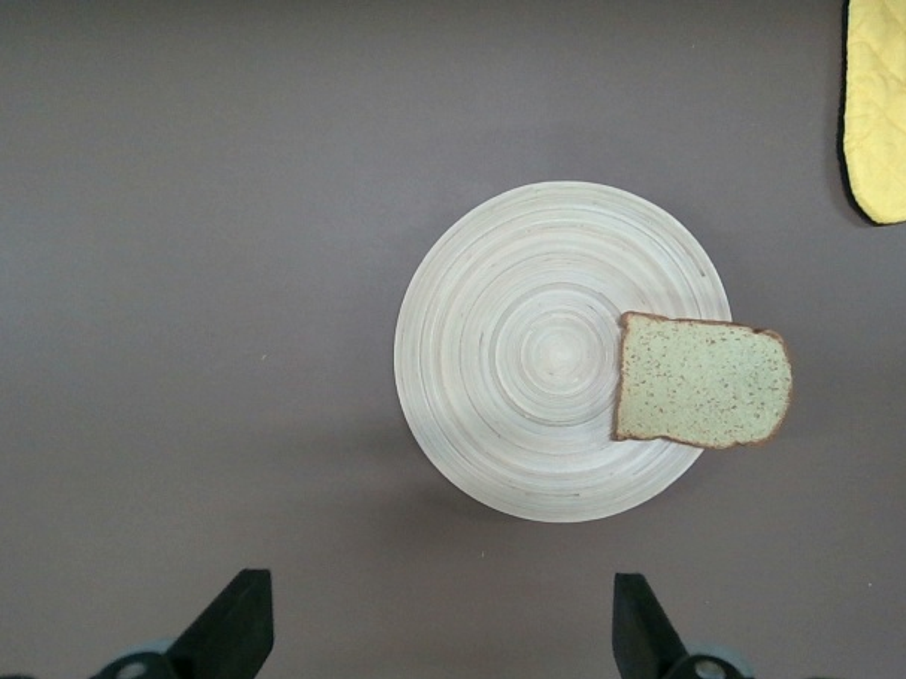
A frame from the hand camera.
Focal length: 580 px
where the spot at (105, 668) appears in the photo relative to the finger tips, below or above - below
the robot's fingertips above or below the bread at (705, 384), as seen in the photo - below
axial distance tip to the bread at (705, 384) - 33.3 cm
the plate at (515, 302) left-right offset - 4.0 cm right
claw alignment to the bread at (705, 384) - 20.0 cm right, then 1.6 cm up
